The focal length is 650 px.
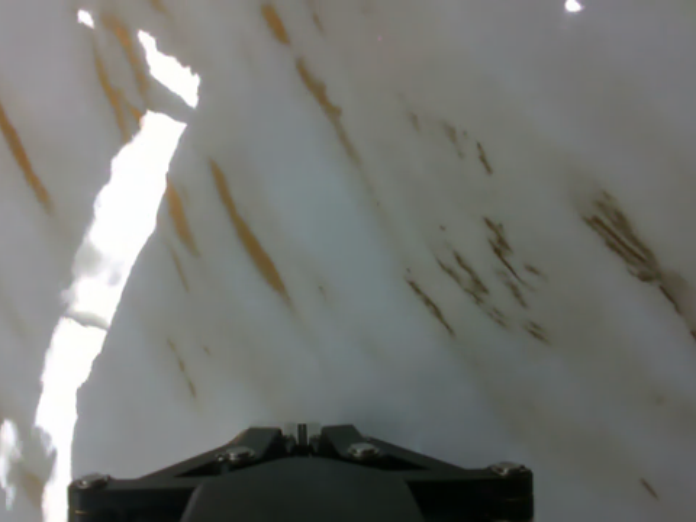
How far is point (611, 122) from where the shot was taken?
25.9 centimetres

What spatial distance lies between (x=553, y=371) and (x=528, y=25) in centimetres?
13.7

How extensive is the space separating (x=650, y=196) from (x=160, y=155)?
206mm

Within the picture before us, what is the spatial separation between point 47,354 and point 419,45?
22.3cm

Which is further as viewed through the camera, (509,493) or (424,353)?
(424,353)

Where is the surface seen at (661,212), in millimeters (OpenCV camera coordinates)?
(118, -18, 256)

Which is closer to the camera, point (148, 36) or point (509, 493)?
point (509, 493)

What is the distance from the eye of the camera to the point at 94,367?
30.4 centimetres

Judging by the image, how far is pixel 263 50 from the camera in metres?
0.286

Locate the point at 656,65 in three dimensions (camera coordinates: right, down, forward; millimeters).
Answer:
(116, -74, 255)

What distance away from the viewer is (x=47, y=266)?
1.013 ft

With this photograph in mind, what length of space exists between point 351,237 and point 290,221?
0.092ft

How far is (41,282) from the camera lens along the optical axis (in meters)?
0.309

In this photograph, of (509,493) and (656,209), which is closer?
(509,493)

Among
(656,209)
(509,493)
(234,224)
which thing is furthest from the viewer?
(234,224)

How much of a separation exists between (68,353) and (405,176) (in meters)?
0.179

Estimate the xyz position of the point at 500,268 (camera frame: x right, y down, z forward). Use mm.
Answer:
(61, 3, 268)

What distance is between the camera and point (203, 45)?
29.1 centimetres

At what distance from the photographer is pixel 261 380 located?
28.8cm

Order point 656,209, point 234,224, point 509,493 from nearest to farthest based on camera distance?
point 509,493 → point 656,209 → point 234,224

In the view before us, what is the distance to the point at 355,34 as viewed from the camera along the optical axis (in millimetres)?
278

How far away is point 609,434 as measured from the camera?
261 millimetres

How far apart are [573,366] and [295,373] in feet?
0.373
